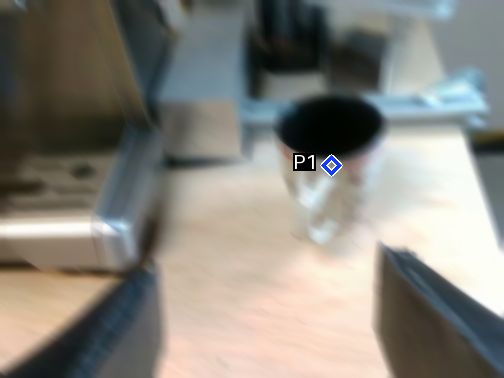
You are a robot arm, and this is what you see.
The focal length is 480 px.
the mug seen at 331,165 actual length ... 4.4 inches
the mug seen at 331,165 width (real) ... 2.9 inches
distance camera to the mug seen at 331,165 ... 13.3 inches
